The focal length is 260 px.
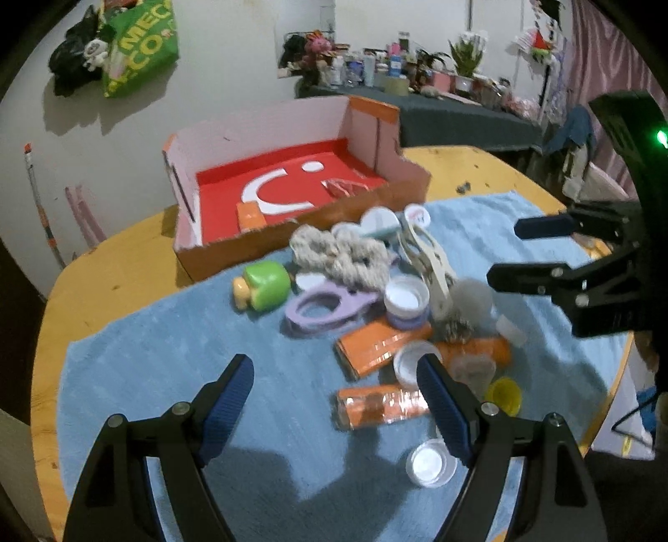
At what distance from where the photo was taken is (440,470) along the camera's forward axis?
0.12 metres

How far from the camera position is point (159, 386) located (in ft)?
0.52

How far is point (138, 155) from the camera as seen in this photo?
76.7cm

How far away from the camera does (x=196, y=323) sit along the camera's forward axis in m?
0.20

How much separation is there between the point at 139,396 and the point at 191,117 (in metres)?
1.15

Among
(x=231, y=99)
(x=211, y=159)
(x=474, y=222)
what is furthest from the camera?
(x=231, y=99)

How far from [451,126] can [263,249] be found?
81.7 cm

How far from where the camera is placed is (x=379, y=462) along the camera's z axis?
0.13 metres

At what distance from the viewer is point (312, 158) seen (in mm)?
380

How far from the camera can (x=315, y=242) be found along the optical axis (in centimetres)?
20.8

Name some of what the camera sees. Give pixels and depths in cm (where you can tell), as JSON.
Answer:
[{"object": "black bag", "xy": [72, 58]}, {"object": "green shopping bag", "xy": [139, 45]}, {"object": "side table", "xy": [454, 116], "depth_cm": 64.3}]

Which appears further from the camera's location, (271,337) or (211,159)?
(211,159)

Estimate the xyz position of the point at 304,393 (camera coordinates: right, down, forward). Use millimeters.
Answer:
(-20, 71, 163)

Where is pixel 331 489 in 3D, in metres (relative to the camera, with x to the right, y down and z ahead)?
(-0.002, 0.122, 0.121)

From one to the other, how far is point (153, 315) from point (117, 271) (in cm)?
13.8

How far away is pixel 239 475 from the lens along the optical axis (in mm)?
124

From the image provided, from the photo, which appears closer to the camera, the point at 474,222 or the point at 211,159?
the point at 474,222

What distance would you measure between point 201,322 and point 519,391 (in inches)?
10.24
